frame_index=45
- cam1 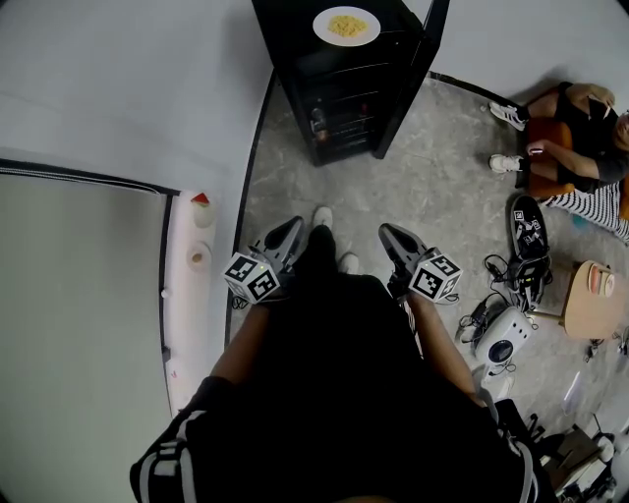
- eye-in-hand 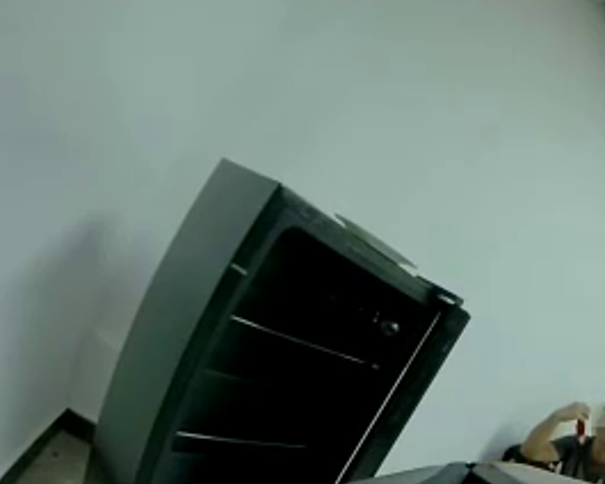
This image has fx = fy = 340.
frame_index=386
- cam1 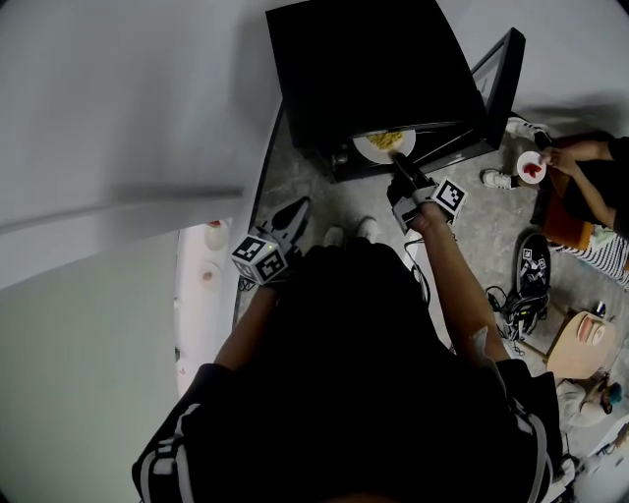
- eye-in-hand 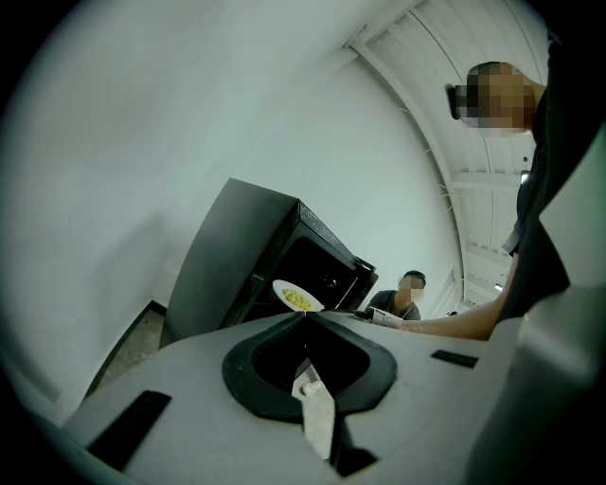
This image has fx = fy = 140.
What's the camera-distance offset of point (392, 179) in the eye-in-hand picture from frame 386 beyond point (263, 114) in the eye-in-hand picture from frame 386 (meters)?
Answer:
0.49 meters
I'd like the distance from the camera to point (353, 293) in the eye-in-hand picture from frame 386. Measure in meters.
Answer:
0.44 meters
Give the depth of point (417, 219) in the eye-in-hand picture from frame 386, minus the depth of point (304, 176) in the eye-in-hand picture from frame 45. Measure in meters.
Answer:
0.27 meters
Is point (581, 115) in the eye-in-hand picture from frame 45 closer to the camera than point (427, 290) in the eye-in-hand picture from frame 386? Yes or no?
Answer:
yes
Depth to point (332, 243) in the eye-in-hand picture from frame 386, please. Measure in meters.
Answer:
0.28 meters
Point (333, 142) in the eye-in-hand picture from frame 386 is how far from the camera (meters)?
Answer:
0.92 meters
